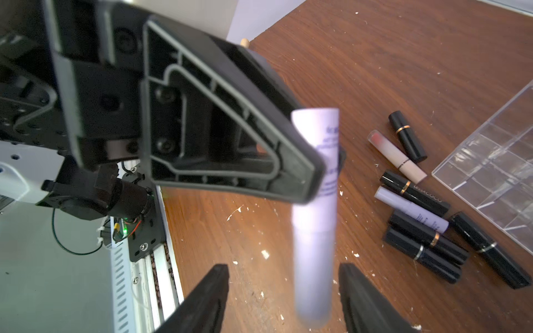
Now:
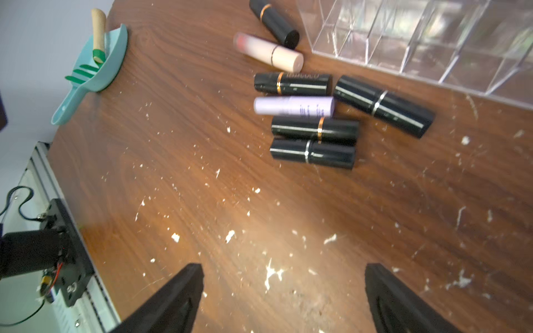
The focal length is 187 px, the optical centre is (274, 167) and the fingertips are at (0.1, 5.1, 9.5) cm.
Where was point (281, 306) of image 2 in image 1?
out of view
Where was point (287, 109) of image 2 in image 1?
[406, 209]
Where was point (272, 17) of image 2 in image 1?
[408, 136]
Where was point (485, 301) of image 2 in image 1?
out of view
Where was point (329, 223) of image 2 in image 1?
[416, 314]
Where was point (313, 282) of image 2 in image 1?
out of view
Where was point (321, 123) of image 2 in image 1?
[436, 238]
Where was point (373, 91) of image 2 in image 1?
[486, 237]
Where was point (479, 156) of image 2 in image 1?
out of view
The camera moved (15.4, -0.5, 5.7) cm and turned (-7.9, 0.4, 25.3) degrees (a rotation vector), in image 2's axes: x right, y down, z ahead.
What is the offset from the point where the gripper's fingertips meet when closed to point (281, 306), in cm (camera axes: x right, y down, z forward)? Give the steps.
Same point in image 1: out of view, so can't triangulate
Estimated depth ~ 17.1 cm
Right of the camera ~ 0.6 cm
Down from the camera ~ 11.9 cm
Offset = (right, down, depth) - fingertips = (0.6, 11.9, 17.1) - (0.1, 5.1, 9.5) = (0.5, 6.8, 7.6) cm
Between the fingers? no
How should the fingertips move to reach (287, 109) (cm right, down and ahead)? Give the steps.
Same point in image 1: (406, 209)
Lens distortion: small
With the camera's turn undone = (406, 209) rotated by (7.9, -0.4, -25.3) degrees = (404, 124)
Shift in x = 404 - 287 = 117 px
Pixels from centre = 404 - 274 = 130 px
Depth = (focal length * move right - pixels from centre * move ahead) / shift = (187 * 15.4 - 130 * 5.7) / 117 = (2879.8 - 741) / 117 = 2138.8 / 117 = 18.3 cm
Right of the camera ~ 1.3 cm
Down from the camera ~ -5.3 cm
Offset = (right, down, depth) - fingertips = (1.3, -5.3, 18.3) - (0.1, 5.1, 9.5) = (1.2, -10.4, 8.8) cm
Between the fingers? no
